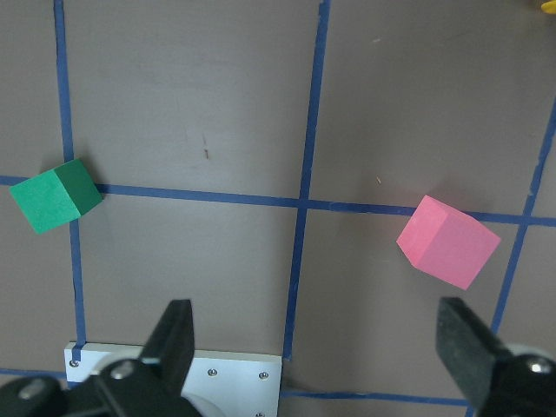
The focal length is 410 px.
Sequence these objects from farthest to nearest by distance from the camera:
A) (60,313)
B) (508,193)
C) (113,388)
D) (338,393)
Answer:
(338,393) > (60,313) > (508,193) > (113,388)

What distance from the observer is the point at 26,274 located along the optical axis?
44.5 cm

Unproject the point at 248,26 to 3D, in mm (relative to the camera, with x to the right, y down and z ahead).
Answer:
(-34, -165, 371)

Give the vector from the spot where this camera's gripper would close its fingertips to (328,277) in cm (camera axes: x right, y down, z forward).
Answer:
(3.7, 4.0, 29.3)

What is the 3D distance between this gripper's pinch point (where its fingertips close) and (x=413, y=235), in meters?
0.274

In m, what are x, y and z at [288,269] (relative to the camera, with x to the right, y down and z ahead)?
(0.004, 0.069, 0.448)

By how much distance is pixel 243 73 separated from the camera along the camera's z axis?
0.384 m

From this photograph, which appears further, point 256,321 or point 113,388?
point 256,321

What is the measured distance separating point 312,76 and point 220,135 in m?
0.105

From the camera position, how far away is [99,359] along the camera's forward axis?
46.9cm

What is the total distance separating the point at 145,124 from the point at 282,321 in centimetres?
26.2

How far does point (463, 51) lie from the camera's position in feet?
1.250

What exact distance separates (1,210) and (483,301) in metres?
0.534

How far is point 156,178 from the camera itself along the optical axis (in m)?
0.414

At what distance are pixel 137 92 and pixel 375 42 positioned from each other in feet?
0.753

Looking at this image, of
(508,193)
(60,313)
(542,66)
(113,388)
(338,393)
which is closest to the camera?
(113,388)

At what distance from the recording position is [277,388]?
48.4 centimetres

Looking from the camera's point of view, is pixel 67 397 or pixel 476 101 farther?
pixel 476 101

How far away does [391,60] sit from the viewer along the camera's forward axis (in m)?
0.382

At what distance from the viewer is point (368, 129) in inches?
15.84

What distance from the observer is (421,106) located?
0.396m

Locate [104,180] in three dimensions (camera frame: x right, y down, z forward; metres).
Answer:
(-0.184, -0.028, 0.414)

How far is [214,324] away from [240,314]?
33 millimetres

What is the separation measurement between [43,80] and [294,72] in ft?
0.782

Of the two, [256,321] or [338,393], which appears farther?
[338,393]

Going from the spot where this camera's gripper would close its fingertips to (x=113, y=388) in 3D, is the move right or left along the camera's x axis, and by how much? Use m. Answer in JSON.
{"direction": "left", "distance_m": 0.050}

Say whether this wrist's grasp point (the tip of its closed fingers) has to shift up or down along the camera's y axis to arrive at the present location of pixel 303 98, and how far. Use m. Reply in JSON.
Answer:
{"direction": "up", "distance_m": 0.143}
